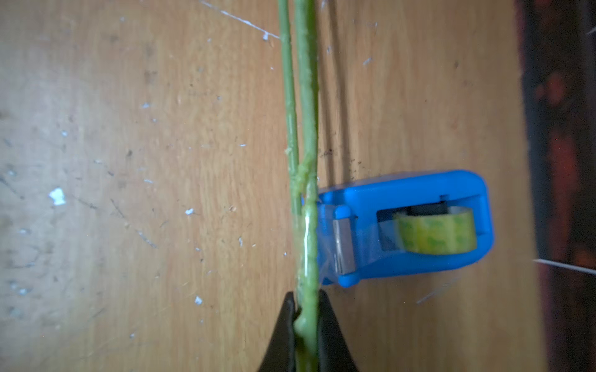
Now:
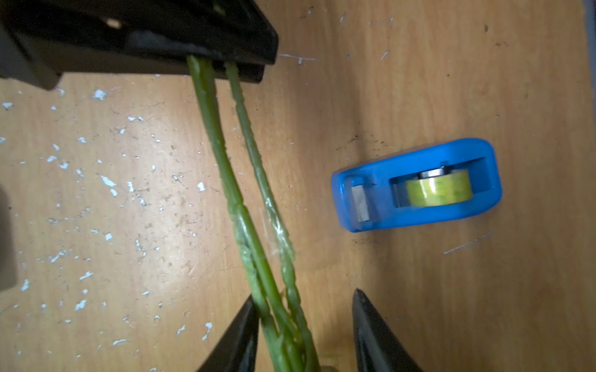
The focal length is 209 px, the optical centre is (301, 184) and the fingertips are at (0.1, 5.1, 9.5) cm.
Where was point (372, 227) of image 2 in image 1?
[358, 277]
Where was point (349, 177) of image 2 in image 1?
[332, 205]
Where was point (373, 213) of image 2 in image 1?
[356, 259]
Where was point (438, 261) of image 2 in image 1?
[411, 313]
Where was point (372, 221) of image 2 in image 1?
[357, 269]
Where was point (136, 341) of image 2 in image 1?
out of view
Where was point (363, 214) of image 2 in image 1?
[348, 260]
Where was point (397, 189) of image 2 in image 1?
[384, 226]
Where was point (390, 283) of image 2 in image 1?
[360, 347]
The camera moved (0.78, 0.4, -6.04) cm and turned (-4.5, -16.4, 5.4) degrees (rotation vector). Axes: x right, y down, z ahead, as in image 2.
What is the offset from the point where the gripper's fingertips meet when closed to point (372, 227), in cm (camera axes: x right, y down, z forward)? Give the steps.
Match in image 1: (358, 277)
Lens distortion: small
Without the rotation = (358, 277) rotated by (4.5, 16.4, -5.4) degrees = (436, 260)
Parallax in x = 436 - 372 = 64 px
Pixels from centre = 436 - 301 = 135 px
Depth = (focal length * move right - pixels from centre * move ahead) / parallax = (209 * 0.78 - 135 * (-6.04)) / 64 = (163.02 - (-815.4)) / 64 = 978.42 / 64 = 15.3 cm
Right of the camera ≈ 5.2 cm
Down from the camera ≈ 2.9 cm
Offset = (right, down, depth) - fingertips = (5.2, 2.9, 15.3) - (0.1, 5.1, 9.5) = (5.1, -2.2, 5.8) cm
Between the fingers? no
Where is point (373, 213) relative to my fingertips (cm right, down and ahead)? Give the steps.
Match in image 1: (356, 259)
Lens distortion: small
Without the rotation = (356, 259) rotated by (4.5, 16.4, -5.4) degrees = (432, 240)
Parallax in x = 432 - 373 = 59 px
Pixels from centre = 432 - 301 = 131 px
Depth = (focal length * move right - pixels from centre * move ahead) / parallax = (209 * 0.78 - 131 * (-6.04)) / 59 = (163.02 - (-791.24)) / 59 = 954.26 / 59 = 16.2 cm
Right of the camera = (x - centre x) * depth / focal length = (373 - 301) * 16.2 / 209 = 5.6 cm
Down from the camera = (y - centre y) * depth / focal length = (213 - 184) * 16.2 / 209 = 2.2 cm
Offset = (right, down, depth) - fingertips = (5.6, 2.2, 16.2) - (0.1, 5.1, 9.5) = (5.5, -2.9, 6.7) cm
Between the fingers? no
